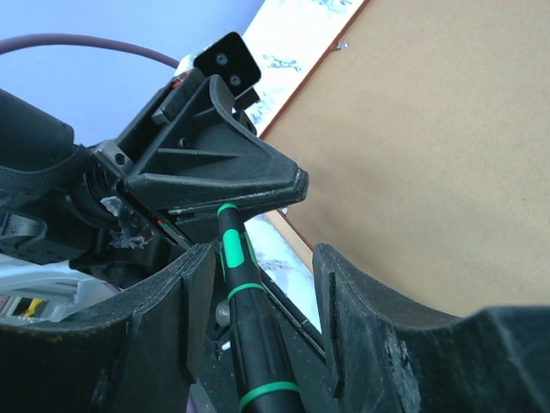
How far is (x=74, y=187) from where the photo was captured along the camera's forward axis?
0.232 meters

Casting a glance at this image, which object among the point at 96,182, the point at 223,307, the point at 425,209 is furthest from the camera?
the point at 223,307

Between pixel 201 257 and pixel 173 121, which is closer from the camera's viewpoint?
pixel 201 257

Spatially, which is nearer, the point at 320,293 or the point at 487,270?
the point at 320,293

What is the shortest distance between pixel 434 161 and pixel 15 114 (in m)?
0.303

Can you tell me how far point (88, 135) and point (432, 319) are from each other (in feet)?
2.035

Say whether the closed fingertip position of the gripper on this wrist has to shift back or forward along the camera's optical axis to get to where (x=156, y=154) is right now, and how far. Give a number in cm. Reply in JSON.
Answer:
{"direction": "forward", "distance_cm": 2.2}

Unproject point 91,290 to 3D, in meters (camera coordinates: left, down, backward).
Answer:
(0.321, 0.141, -0.578)

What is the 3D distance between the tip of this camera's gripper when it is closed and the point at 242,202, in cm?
2.4

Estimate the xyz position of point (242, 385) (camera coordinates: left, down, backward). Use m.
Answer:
(0.009, 0.046, -0.088)

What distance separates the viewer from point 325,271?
11.5 centimetres

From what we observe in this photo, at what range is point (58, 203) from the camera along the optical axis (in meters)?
0.250

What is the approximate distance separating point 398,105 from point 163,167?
9.99 inches

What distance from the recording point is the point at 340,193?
342 mm

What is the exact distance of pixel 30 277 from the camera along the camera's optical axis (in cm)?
36.5

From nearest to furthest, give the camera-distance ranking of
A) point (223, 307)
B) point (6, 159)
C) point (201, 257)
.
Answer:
point (201, 257) → point (6, 159) → point (223, 307)

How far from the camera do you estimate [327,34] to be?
1.424 feet

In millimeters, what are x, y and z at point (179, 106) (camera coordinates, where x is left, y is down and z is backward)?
(58, -60, -197)

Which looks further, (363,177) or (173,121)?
(363,177)

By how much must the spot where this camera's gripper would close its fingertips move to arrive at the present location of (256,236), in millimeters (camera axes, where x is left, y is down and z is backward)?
(18, 13, -246)

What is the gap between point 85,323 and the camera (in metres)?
0.065

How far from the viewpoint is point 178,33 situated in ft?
1.834

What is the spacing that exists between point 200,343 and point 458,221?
226mm

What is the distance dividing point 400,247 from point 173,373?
0.782 ft

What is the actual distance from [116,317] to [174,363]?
2.9cm

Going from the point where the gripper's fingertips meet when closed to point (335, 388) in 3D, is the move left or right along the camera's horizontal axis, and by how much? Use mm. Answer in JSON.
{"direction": "right", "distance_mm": 23}

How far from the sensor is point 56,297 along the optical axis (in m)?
0.609
